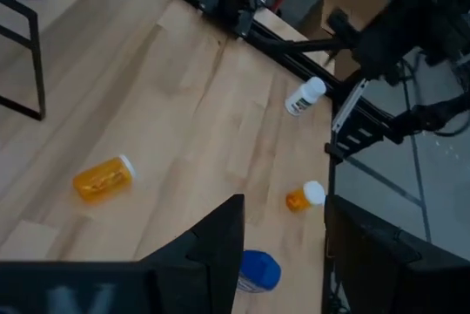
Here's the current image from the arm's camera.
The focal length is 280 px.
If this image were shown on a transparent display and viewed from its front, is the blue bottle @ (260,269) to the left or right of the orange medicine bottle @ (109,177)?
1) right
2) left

1) right

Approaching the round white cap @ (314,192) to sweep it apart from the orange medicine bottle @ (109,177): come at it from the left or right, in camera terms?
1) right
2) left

2) left

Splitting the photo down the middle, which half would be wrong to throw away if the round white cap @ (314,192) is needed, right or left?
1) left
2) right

2) right

